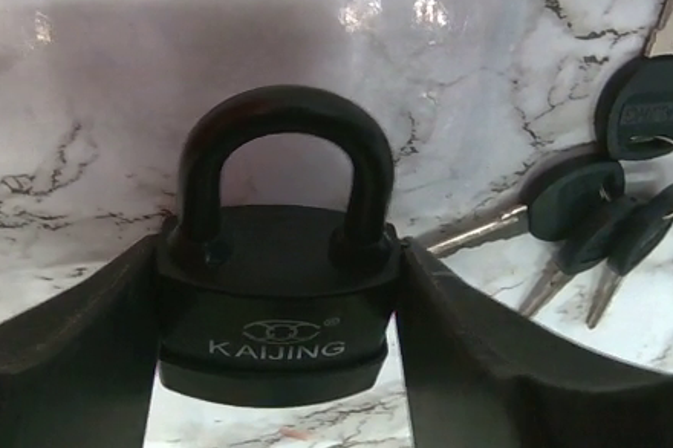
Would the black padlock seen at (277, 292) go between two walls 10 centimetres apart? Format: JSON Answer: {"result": true}
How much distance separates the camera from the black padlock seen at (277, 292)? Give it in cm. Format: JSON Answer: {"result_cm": 11.8}
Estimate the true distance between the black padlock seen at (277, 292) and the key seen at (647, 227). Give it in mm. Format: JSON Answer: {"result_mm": 104}
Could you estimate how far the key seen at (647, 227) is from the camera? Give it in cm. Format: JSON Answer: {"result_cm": 15.7}
